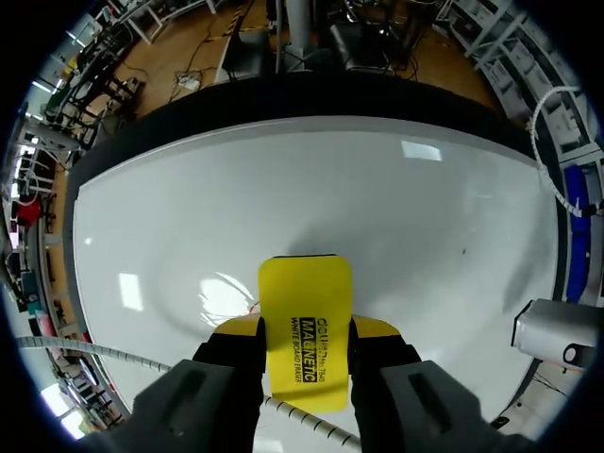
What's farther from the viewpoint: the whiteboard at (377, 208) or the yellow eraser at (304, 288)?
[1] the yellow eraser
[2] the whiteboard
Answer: 2
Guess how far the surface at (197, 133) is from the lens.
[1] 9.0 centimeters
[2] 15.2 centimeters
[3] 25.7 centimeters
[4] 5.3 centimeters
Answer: 2
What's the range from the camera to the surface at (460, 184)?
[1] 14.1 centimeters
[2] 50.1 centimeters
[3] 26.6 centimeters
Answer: 1
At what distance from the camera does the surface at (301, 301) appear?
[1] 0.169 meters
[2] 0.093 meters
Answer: 2
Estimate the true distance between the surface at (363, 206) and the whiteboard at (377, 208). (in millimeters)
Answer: 11 millimeters
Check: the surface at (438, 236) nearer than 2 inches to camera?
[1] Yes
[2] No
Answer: 2
